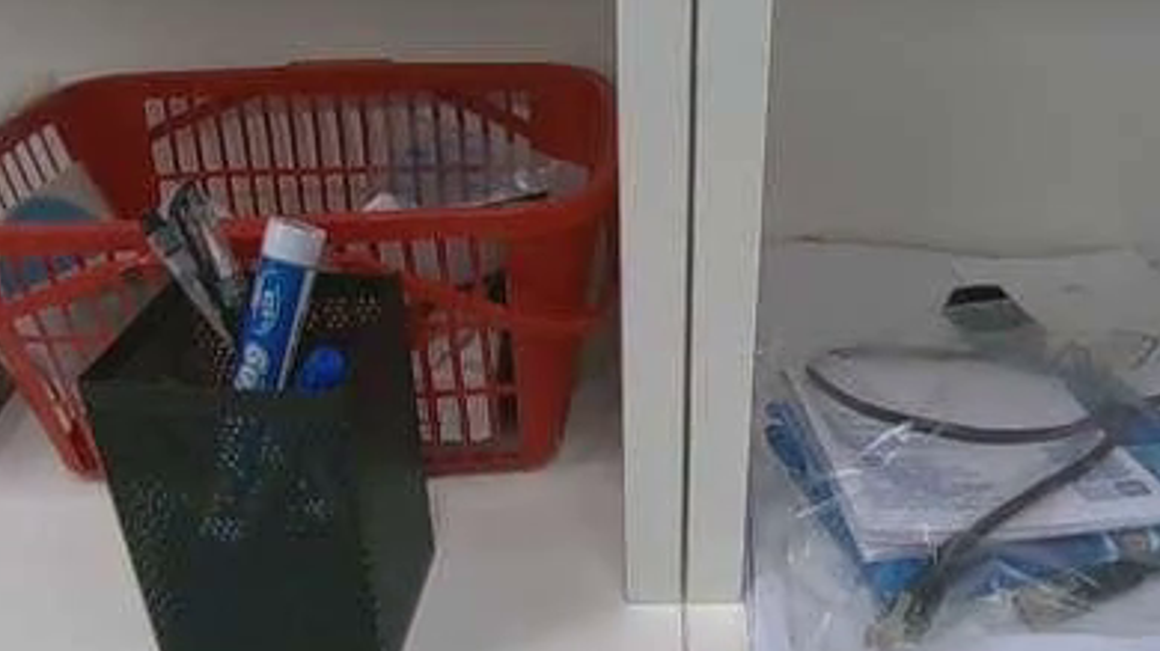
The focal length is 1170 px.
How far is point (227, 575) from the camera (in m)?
0.335
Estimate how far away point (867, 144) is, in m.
0.545
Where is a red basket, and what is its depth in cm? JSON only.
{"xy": [441, 224], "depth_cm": 37.3}
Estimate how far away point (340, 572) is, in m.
0.330
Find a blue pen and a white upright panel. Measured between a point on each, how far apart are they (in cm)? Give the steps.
Blue pen: pixel (278, 298), depth ≈ 33.5 cm
White upright panel: pixel (709, 150), depth ≈ 30.1 cm
Offset in the image plane ≈ 12.6 cm
Depth offset = 33.5 − 30.1 = 3.4 cm
Straight-line distance = √(offset in the image plane² + depth offset²) = √(12.6² + 3.4²) = 13.1 cm
